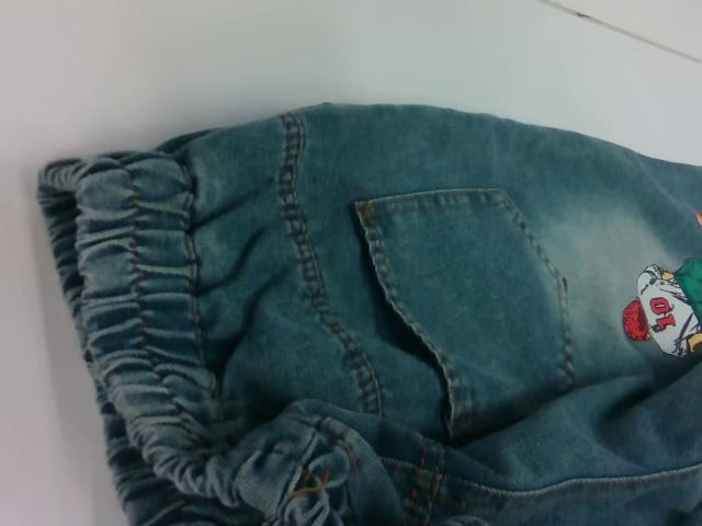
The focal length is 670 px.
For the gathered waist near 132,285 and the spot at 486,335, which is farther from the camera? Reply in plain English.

The spot at 486,335 lies farther out.

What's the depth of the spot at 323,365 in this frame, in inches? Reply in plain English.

I'd say 9.2 inches.

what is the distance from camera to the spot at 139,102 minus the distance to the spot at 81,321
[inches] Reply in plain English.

By about 1.8 inches.

